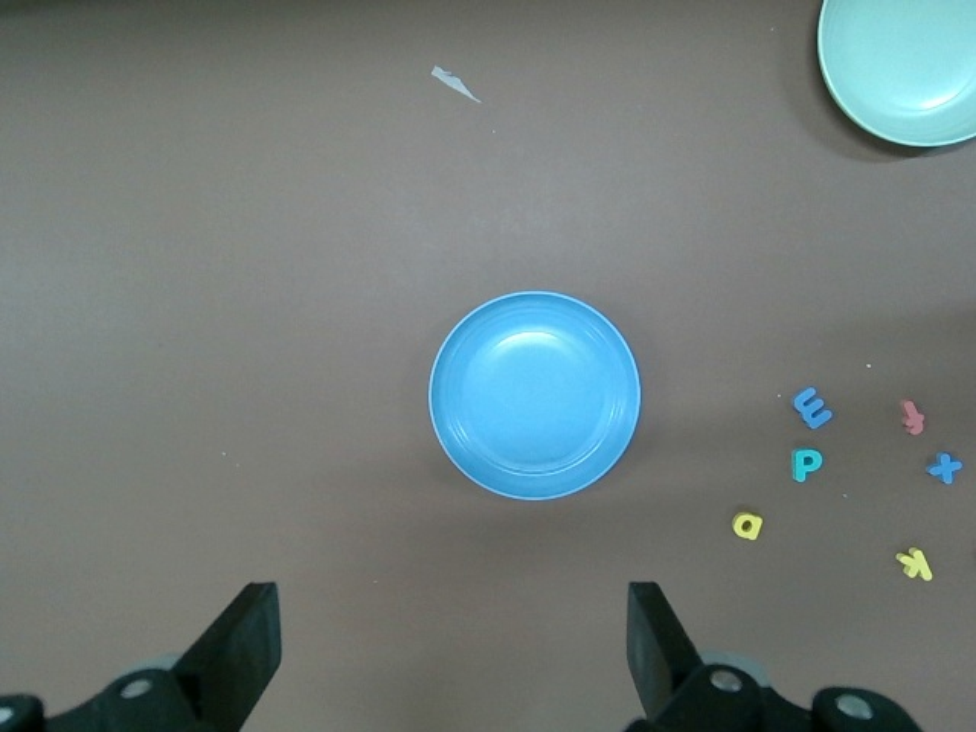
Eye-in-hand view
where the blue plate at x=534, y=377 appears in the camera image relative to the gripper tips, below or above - Above
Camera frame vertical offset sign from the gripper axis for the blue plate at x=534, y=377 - Up
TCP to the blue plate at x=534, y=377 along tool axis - 0.409 meters
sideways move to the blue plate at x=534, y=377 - Right by 0.050 meters
